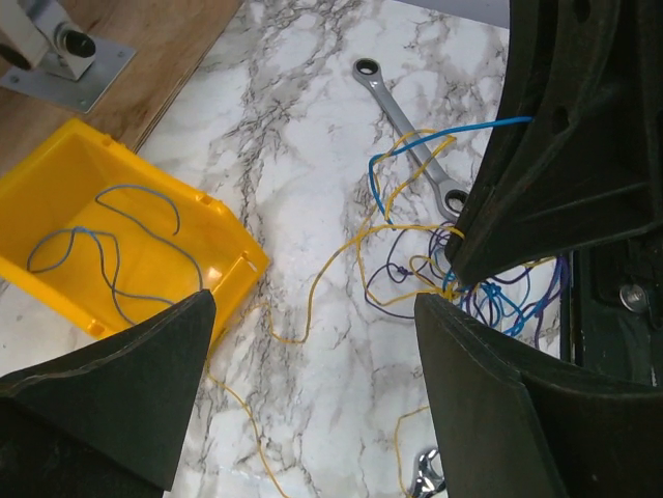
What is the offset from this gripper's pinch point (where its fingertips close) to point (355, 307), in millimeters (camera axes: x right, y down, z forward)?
(25, 28, 210)

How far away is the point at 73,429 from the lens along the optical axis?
2.81 inches

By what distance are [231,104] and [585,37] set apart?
15.36 inches

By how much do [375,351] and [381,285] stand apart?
0.196 feet

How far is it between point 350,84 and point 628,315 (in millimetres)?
376

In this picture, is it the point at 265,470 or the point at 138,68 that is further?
the point at 138,68

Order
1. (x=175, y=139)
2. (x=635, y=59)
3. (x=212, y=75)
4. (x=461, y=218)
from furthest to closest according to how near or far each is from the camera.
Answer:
(x=212, y=75), (x=175, y=139), (x=461, y=218), (x=635, y=59)

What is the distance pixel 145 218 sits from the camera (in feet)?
1.181

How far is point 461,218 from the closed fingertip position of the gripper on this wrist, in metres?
0.080

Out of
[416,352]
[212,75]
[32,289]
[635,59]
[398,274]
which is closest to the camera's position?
[635,59]

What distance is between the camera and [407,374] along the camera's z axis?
339mm

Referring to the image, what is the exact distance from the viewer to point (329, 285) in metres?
0.365

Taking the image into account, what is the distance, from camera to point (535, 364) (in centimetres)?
8.2

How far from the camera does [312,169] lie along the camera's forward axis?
417mm

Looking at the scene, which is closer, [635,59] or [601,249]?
[635,59]

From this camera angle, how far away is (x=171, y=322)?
114mm

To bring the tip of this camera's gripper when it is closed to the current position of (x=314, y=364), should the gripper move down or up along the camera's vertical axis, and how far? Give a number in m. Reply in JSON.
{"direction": "down", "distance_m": 0.072}

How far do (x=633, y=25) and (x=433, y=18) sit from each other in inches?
19.68

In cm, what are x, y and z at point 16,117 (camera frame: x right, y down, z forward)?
(-31.2, -13.3, 39.3)

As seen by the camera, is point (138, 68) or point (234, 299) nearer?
point (234, 299)

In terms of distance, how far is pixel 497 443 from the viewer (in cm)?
8.4

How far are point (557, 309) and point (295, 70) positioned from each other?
15.05 inches

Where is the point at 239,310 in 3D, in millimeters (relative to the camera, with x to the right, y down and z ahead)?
(-81, 49, 348)

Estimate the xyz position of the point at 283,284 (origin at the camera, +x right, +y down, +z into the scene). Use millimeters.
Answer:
(-45, 27, 361)

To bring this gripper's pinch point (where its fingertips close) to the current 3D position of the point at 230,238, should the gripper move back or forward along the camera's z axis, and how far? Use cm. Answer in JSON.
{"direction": "forward", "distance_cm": 16.6}

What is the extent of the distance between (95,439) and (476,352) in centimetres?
8.3

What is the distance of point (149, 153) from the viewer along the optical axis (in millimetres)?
407
